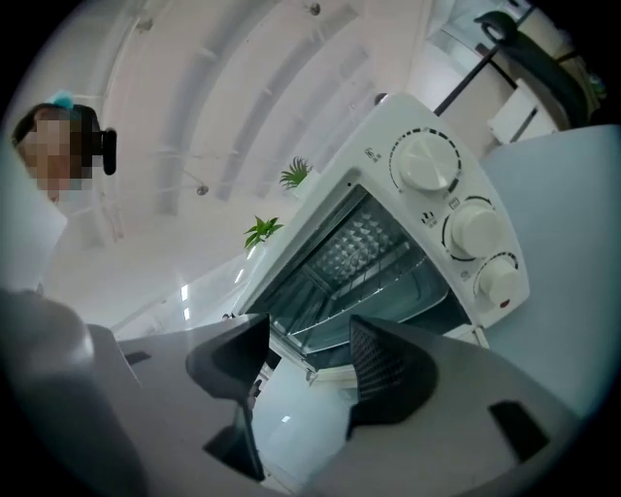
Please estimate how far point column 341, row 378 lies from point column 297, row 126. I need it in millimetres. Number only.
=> 4320
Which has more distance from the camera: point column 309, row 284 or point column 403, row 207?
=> point column 309, row 284
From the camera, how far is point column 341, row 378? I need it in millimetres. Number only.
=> 220
